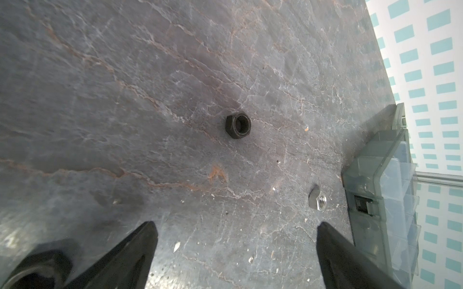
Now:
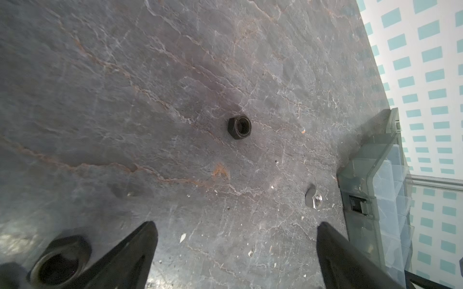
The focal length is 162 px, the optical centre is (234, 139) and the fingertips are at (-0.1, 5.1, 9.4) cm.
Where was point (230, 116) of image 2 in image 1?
[228, 114]
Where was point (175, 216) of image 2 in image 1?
[167, 224]
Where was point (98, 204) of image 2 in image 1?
[79, 214]
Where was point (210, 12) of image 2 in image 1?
out of view
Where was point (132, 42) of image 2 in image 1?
[116, 31]
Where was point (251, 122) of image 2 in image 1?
[251, 120]
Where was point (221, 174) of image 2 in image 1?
[218, 176]
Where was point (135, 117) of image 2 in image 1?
[120, 116]
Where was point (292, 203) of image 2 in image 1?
[294, 205]
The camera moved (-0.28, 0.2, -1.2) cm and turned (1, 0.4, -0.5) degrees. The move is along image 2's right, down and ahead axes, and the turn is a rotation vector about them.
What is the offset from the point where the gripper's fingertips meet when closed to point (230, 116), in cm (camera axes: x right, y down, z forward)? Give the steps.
Match in image 1: (228, 114)
Lens distortion: small
Corrected for the turn = (228, 114) rotated by (-1, -0.4, 0.5) degrees = (227, 117)
Parallax in x = 227 - 230 = -3 px, too small to triangulate
Depth: about 16.0 cm
Right of the camera: about -0.4 cm
Down from the camera: about -2.1 cm
From the fingertips = (right, down, depth) - fingertips = (-0.4, -2.1, 16.0) - (-0.1, 5.1, 9.4) = (-0.3, -7.2, 6.6) cm
Would closing now pinch that exact spot? no
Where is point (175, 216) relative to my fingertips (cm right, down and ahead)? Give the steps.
Match in image 1: (167, 224)
Lens distortion: small, but non-square pixels can throw off triangulation
Depth: about 12.8 cm
Right of the camera: about -4.7 cm
Down from the camera: about 5.7 cm
From the fingertips = (right, down, depth) - fingertips = (-4.7, 5.7, 12.8) - (-0.1, 5.1, 9.4) = (-4.6, 0.6, 3.4) cm
Would closing now pinch that exact spot? no
